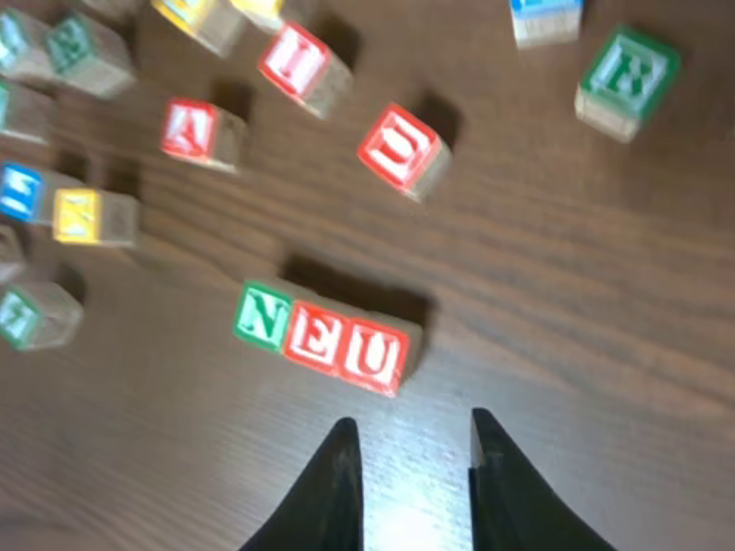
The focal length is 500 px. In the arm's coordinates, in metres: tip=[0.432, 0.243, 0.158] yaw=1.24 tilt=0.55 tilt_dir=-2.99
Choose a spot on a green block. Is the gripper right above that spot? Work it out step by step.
Green block: pixel (633, 71)
Where the gripper would land: (491, 359)
Error right in the picture ≈ 0.062 m
Error up in the picture ≈ 0.124 m
Picture right, in the arm's axes = (cos(yaw), sin(yaw)) = (cos(1.24), sin(1.24)) = (0.325, 0.946)
Picture up, in the arm's axes = (-sin(yaw), cos(yaw)) = (-0.946, 0.325)
Move = error right · picture right + error up · picture up = 0.062 · (0.325, 0.946) + 0.124 · (-0.946, 0.325) = (-0.097, 0.099) m
New position = tip + move = (0.432, 0.243) + (-0.097, 0.099) = (0.335, 0.342) m
Distance to move = √((-0.097)² + 0.099²) = 0.139 m
Lined up (within 0.02 m)? 0.139 ≥ 0.02, so no
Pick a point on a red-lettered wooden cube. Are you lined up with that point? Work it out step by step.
Red-lettered wooden cube: pixel (403, 150)
Where the gripper would land: (491, 359)
Error right in the picture ≈ -0.037 m
Error up in the picture ≈ 0.098 m
Picture right, in the arm's axes = (cos(yaw), sin(yaw)) = (cos(1.24), sin(1.24)) = (0.325, 0.946)
Picture up, in the arm's axes = (-sin(yaw), cos(yaw)) = (-0.946, 0.325)
Move = error right · picture right + error up · picture up = -0.037 · (0.325, 0.946) + 0.098 · (-0.946, 0.325) = (-0.105, -0.003) m
New position = tip + move = (0.432, 0.243) + (-0.105, -0.003) = (0.327, 0.240) m
Distance to move = √((-0.105)² + (-0.003)²) = 0.105 m
Lined up (within 0.02 m)? 0.105 ≥ 0.02, so no
